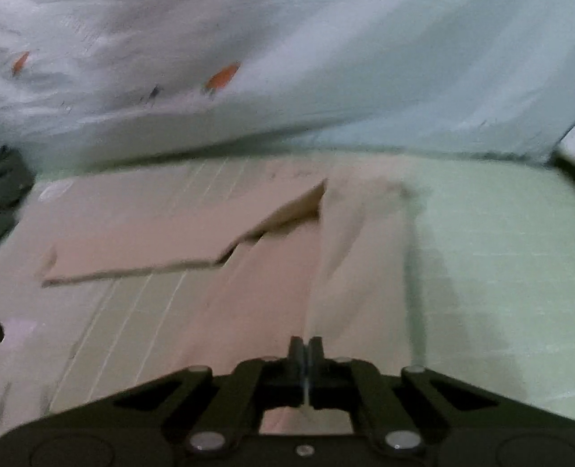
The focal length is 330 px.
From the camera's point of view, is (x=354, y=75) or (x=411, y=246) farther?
(x=354, y=75)

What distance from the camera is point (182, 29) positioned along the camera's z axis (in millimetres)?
446

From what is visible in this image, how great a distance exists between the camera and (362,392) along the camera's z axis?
74 mm

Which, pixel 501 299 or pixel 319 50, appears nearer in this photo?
pixel 501 299

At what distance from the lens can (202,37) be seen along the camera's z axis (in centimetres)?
45.1

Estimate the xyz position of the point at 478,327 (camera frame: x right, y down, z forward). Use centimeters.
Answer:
(15.5, 7.5, 23.3)

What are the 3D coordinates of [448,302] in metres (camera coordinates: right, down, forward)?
(0.137, 0.057, 0.259)

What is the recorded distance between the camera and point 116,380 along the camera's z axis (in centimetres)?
22.9

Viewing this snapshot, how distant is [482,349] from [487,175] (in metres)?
0.354

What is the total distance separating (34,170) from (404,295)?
836 mm

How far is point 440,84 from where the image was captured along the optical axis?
454 millimetres

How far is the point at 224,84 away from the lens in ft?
1.613

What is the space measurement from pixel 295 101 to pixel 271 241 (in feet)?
0.872

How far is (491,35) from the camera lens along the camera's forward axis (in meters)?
0.382

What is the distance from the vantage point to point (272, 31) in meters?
0.438

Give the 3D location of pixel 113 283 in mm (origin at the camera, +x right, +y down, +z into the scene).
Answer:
(-192, 51, 331)

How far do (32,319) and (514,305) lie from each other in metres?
0.502

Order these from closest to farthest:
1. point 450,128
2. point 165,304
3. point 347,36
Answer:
point 165,304
point 347,36
point 450,128

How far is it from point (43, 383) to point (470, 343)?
0.373 metres

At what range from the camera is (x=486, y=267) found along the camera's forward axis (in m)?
0.291

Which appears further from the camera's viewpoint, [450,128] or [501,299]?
[450,128]

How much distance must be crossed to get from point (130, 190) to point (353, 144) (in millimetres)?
385

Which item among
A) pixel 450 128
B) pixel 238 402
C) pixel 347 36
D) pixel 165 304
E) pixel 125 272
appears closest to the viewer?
pixel 238 402
